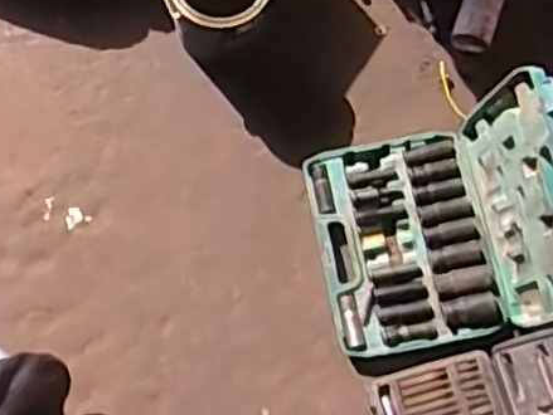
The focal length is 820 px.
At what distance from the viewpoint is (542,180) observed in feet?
3.592

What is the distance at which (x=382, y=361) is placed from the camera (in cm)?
120.9

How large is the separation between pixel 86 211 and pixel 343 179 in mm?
404

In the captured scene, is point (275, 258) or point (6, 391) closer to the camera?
point (6, 391)

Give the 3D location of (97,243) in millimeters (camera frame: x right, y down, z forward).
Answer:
(-275, 55, 1251)

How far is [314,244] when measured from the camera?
1.263 meters

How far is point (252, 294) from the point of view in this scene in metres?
1.252

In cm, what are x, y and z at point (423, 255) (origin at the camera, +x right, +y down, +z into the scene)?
(22.2, 7.3, 124.3)

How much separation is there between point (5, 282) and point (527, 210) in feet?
2.485

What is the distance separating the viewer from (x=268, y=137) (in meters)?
1.313

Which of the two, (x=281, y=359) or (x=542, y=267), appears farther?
(x=281, y=359)

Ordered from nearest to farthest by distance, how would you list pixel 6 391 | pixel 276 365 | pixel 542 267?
1. pixel 6 391
2. pixel 542 267
3. pixel 276 365

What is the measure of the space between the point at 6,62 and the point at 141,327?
0.492 metres

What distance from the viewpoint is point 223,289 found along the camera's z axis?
4.110 ft

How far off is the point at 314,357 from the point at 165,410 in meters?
0.231

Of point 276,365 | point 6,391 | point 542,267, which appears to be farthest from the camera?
point 276,365

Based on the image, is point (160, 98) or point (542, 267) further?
point (160, 98)

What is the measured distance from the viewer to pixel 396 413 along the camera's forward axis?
119.6 centimetres

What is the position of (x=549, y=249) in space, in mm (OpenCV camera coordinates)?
(359, 55, 1090)

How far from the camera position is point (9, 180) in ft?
4.165

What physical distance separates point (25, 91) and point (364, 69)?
0.555 m

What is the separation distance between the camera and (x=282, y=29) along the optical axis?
135.8 cm

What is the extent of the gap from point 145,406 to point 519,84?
697mm
